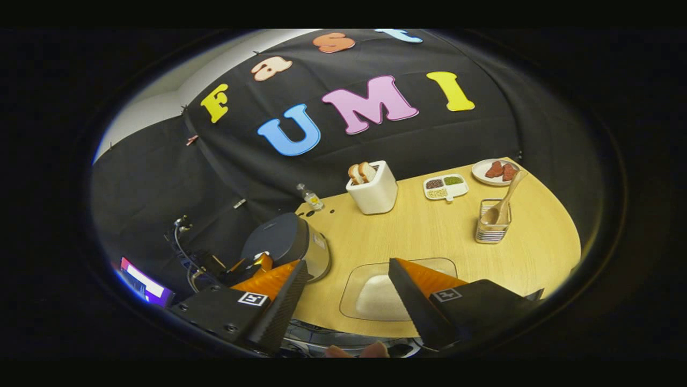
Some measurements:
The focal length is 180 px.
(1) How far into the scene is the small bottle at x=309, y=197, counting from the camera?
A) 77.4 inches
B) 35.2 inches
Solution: B
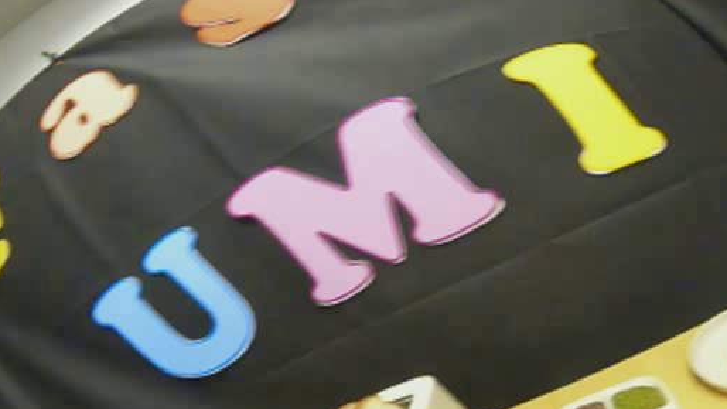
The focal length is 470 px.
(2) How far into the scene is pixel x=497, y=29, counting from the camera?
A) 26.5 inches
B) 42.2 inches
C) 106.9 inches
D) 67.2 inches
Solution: A
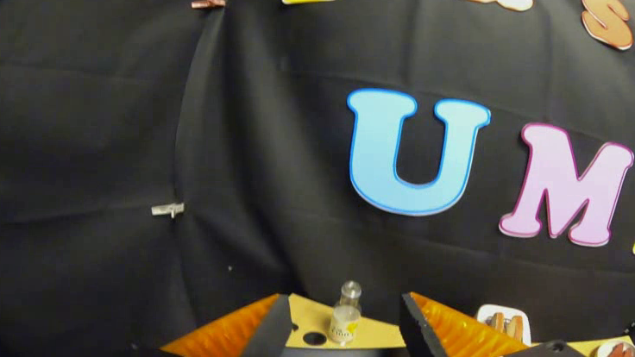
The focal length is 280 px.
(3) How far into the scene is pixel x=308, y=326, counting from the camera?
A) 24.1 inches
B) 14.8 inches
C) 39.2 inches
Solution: A
